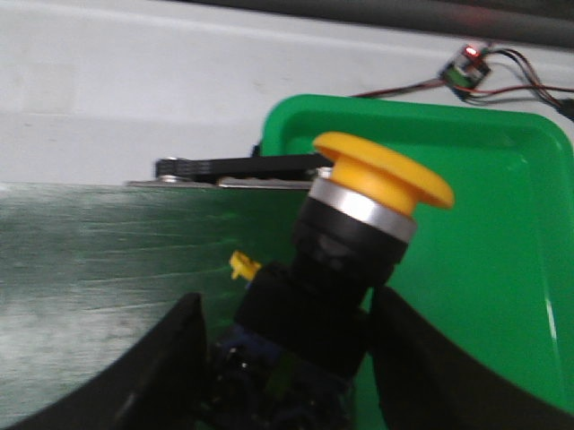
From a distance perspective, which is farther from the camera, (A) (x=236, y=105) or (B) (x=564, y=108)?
(B) (x=564, y=108)

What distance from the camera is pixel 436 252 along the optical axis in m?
0.349

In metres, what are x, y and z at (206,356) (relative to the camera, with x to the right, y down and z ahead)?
(-0.014, 0.028, 0.081)

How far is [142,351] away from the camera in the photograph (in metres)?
0.085

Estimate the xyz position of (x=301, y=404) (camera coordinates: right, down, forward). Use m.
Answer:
(0.004, 0.045, 0.099)

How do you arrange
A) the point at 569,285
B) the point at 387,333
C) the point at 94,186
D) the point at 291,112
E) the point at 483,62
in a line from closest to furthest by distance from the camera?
1. the point at 387,333
2. the point at 94,186
3. the point at 291,112
4. the point at 569,285
5. the point at 483,62

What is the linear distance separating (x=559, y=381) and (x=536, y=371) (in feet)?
0.061

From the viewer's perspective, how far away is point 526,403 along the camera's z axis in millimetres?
69

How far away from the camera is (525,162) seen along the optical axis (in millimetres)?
386

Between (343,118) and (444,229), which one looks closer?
(343,118)

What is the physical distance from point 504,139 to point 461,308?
0.147m

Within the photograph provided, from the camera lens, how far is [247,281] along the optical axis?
240 mm

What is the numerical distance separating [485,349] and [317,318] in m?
0.284

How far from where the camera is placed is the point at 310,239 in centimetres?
10.9

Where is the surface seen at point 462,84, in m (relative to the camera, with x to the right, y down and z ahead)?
(0.156, -0.105, 0.388)

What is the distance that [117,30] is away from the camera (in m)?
0.342

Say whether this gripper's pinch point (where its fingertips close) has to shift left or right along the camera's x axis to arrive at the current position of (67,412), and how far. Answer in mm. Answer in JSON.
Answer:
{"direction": "left", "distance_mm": 36}

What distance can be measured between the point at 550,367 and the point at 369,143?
1.067 feet

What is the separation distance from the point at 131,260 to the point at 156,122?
0.134 meters

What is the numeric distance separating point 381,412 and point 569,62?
1.635ft

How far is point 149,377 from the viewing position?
0.077 metres

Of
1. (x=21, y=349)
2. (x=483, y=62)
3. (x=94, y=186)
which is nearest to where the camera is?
(x=21, y=349)

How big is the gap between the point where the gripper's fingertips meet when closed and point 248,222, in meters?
0.136

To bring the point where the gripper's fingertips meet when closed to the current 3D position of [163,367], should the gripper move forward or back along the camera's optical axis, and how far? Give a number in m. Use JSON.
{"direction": "back", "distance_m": 0.038}

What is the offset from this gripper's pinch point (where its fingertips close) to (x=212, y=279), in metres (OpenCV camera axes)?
(-0.042, 0.008, 0.120)

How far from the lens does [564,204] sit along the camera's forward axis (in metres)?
0.355

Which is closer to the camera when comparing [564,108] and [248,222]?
[248,222]
